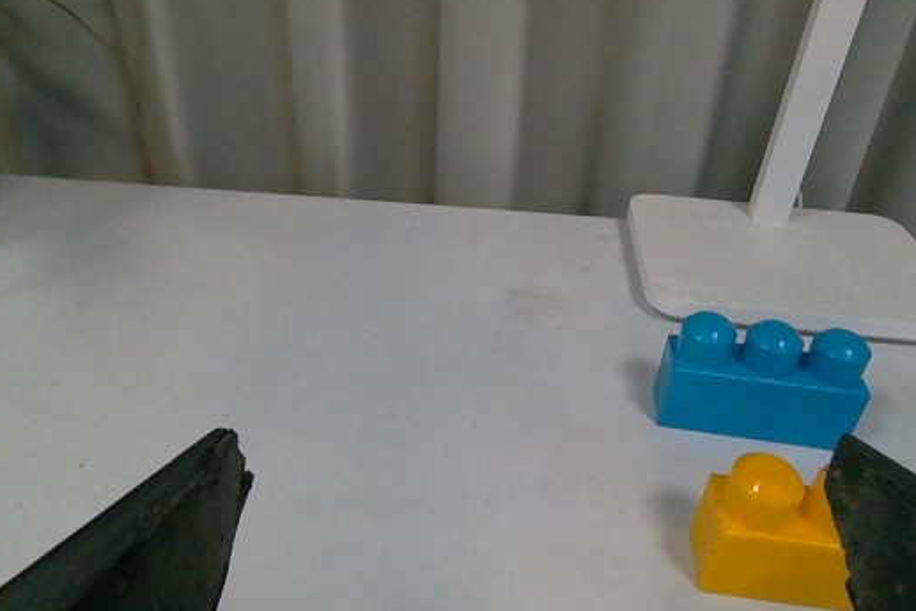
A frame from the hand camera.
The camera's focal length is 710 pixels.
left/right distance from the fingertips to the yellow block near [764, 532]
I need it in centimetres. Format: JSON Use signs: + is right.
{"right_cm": 10.3}
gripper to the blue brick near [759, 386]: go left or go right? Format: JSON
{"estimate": "right"}
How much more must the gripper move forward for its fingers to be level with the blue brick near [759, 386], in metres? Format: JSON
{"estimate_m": 0.204}
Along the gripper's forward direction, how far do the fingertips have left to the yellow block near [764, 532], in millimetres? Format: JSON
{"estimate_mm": 111}
